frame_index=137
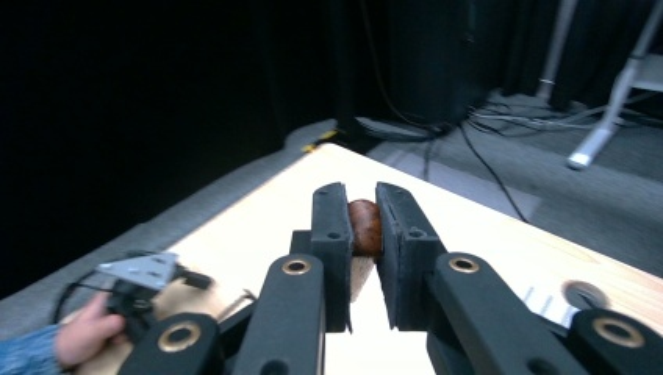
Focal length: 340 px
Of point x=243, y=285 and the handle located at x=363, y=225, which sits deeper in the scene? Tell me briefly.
Point x=243, y=285, it's more distant.
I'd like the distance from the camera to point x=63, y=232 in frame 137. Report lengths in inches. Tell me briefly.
I'd say 45.5 inches.
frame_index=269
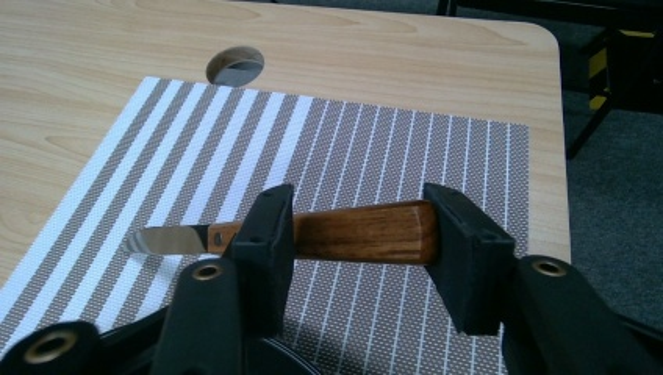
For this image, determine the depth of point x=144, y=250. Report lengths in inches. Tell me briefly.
It's roughly 7.8 inches from the lens.
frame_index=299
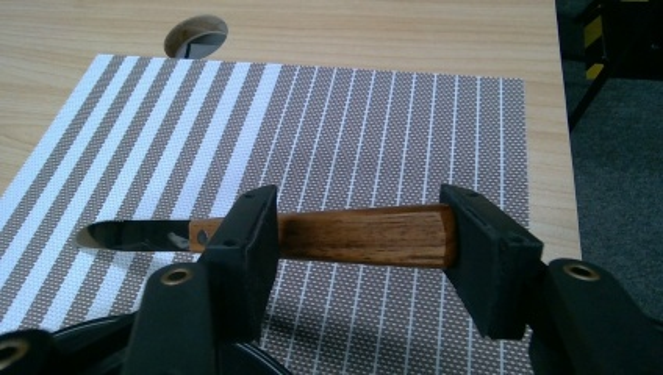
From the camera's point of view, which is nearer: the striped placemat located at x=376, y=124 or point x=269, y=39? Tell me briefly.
Pretty sure it's the striped placemat located at x=376, y=124.
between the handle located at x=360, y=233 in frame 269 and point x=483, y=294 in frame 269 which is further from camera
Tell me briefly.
It would be the handle located at x=360, y=233 in frame 269.
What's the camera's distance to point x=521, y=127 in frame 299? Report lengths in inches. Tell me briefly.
Point x=521, y=127 in frame 299 sits about 7.5 inches away.
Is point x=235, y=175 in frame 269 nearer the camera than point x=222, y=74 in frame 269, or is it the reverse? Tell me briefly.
Point x=235, y=175 in frame 269 is in front.
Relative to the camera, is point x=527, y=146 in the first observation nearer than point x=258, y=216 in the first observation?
No.
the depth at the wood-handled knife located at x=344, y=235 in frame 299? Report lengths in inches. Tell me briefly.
3.7 inches or so.
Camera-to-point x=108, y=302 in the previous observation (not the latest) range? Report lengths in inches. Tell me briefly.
Looks like 7.9 inches.
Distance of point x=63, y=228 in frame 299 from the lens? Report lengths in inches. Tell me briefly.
Estimated at 7.7 inches.
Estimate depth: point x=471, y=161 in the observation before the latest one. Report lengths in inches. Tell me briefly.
The camera is 8.7 inches from point x=471, y=161 in the observation before the latest one.
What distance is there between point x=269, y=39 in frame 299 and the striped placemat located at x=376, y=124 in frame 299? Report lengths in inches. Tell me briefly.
About 4.3 inches.
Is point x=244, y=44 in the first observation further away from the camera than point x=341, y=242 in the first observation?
Yes.
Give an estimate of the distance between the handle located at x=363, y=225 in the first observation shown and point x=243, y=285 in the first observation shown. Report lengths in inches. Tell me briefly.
Looks like 18.5 inches.
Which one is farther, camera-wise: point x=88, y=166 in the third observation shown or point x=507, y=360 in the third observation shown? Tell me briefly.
My answer is point x=88, y=166 in the third observation shown.
